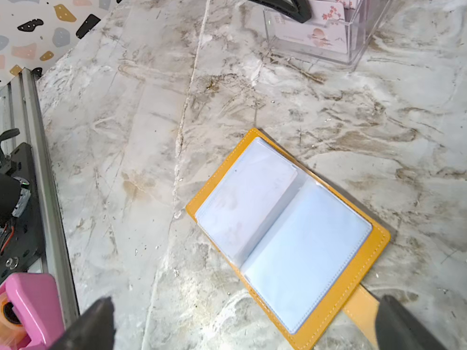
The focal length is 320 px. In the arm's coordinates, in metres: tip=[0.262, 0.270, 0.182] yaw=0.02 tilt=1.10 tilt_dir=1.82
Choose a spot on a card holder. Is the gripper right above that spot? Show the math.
Card holder: at (288, 240)
Going straight down, the gripper lands at: (337, 337)
Error right in the image ≈ -0.027 m
Error up in the image ≈ 0.063 m
Image right, in the arm's axes = (cos(yaw), sin(yaw)) = (cos(0.02), sin(0.02)) = (1.000, 0.020)
Image up, in the arm's axes = (-sin(yaw), cos(yaw)) = (-0.020, 1.000)
Move = error right × image right + error up × image up = -0.027 × (1.000, 0.020) + 0.063 × (-0.020, 1.000) = (-0.028, 0.062) m
Goal = tip + move = (0.262, 0.270) + (-0.028, 0.062) = (0.234, 0.332) m
Distance to move = √((-0.028)² + 0.062²) = 0.068 m
Lined up (within 0.02 m)? 0.068 ≥ 0.02, so no
